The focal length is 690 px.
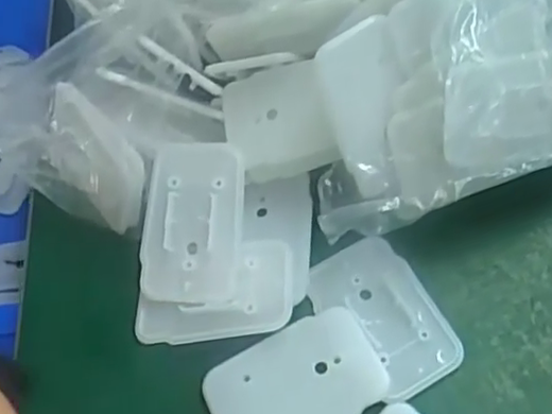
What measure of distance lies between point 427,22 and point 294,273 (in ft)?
0.380

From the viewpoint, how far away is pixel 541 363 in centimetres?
27.5

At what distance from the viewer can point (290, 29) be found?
11.65 inches

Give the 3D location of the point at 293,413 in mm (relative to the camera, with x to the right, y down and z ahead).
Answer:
(7, 81, 271)

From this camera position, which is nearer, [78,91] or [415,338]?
[415,338]

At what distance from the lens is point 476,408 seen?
0.269 metres

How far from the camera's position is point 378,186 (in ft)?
0.874

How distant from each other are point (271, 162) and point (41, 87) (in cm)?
11.2

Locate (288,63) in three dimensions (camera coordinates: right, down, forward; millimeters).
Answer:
(5, -63, 300)

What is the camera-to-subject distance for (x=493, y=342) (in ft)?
0.919

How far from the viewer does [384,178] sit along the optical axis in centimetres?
26.5

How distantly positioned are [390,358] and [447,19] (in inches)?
5.39

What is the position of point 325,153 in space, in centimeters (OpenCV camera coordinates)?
(2.1, -2.3, 29.6)

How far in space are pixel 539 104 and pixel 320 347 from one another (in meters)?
0.132

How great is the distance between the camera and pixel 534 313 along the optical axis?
0.285m

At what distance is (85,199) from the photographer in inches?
12.38

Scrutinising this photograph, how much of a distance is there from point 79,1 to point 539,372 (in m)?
0.259

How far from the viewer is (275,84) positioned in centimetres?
30.5

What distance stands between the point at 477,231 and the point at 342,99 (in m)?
0.088

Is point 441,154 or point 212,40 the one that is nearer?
point 441,154

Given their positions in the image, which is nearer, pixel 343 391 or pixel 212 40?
pixel 343 391
